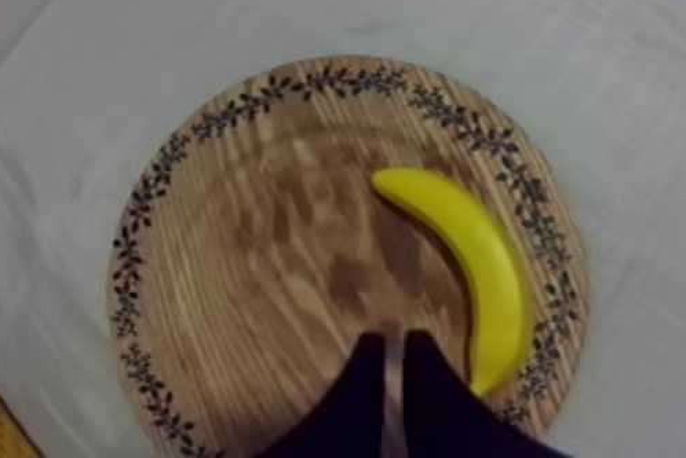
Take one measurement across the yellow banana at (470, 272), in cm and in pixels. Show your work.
Actual size ≈ 13.8 cm
Edge pixels: (421, 169), (517, 368)
Size in the image = √((517 − 421)² + (368 − 169)²) = 221 px
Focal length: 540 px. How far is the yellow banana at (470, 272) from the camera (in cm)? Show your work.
Depth = focal length × actual size ÷ size in the image = 540 × 13.8 ÷ 221 = 33.7 cm
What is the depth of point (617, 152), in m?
0.337
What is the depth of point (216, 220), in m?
0.371
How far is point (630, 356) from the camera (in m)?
0.296
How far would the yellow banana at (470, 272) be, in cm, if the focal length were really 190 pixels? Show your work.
Depth = focal length × actual size ÷ size in the image = 190 × 13.8 ÷ 221 = 11.9 cm
